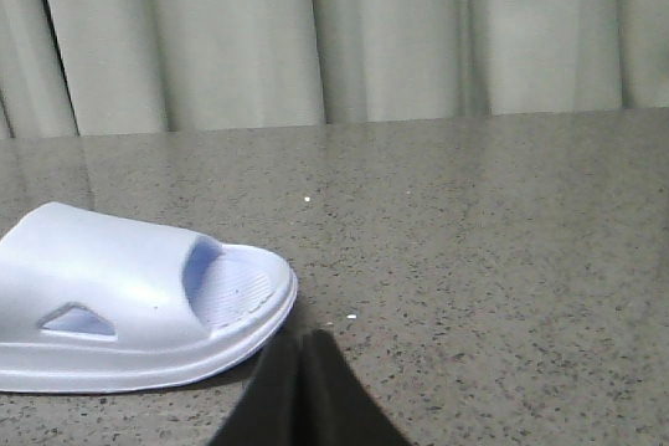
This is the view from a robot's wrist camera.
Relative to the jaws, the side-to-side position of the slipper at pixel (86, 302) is 9 cm to the left.
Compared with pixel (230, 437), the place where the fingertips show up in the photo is higher.
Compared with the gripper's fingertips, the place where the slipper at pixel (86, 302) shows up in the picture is higher.
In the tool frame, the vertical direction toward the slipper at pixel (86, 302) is down.
